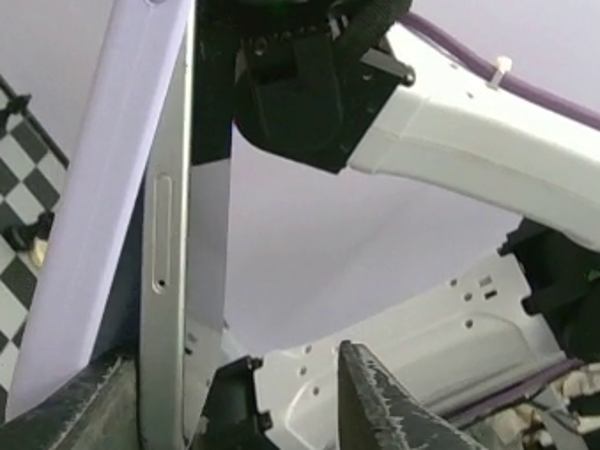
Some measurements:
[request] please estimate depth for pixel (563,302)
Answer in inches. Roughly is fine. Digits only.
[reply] 18
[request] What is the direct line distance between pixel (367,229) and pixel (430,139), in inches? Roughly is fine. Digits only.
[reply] 18
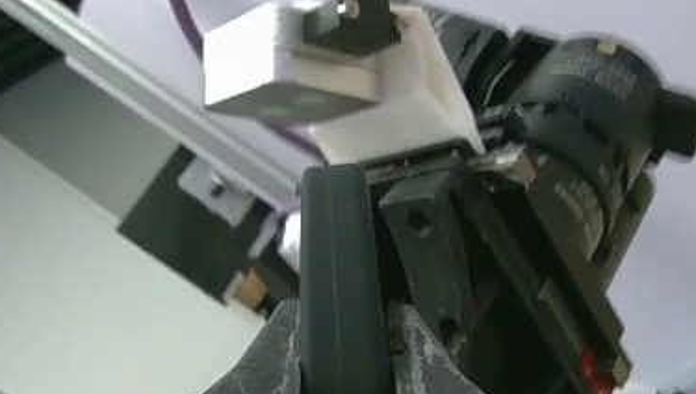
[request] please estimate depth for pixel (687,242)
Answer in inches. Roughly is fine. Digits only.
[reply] 32
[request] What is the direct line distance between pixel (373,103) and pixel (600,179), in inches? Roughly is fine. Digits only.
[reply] 3
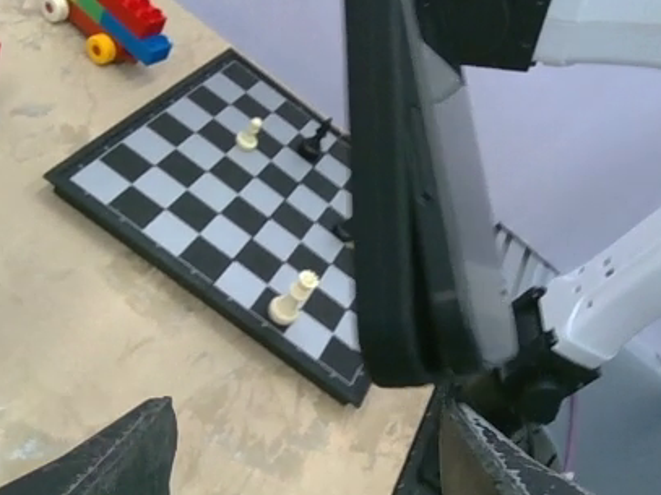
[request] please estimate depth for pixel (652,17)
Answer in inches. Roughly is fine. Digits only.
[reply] 13
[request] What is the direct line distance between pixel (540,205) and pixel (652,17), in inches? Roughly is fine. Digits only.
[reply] 20
